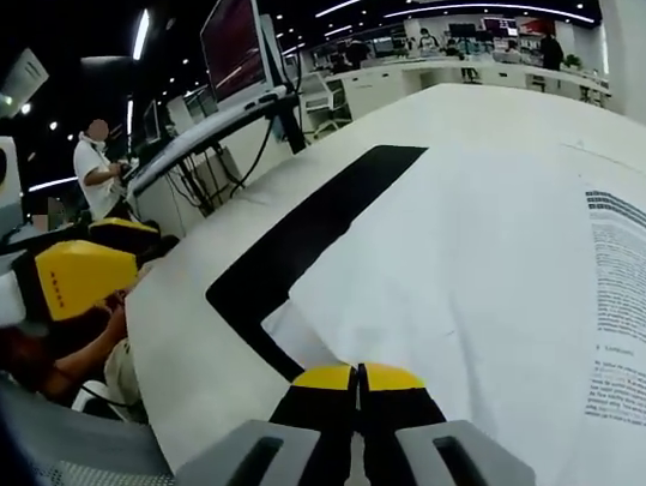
1. depth from camera for the spot at pixel <517, 73>
Answer in a sentence.
The spot at pixel <517, 73> sits about 47.8 inches away.
2. please estimate depth for the spot at pixel <338, 83>
Tell me briefly.
Around 104.7 inches.
3. What's the camera's distance to the spot at pixel <247, 370>? Answer in a sentence.
It's roughly 5.9 inches from the lens.
4. Looking at this photo, is the spot at pixel <235, 243> farther from the camera than the spot at pixel <372, 367>? Write 1 for yes and 0 for no.
1
5. How far does the camera sit from the spot at pixel <265, 229>? Answer in a sentence.
I'd say 11.0 inches.
6. distance from camera to the spot at pixel <330, 306>? Tell me briefly.
Close to 6.4 inches.
7. Please give distance of the spot at pixel <330, 306> from the spot at pixel <338, 83>. Tell me briefly.
Estimated: 125.9 inches.
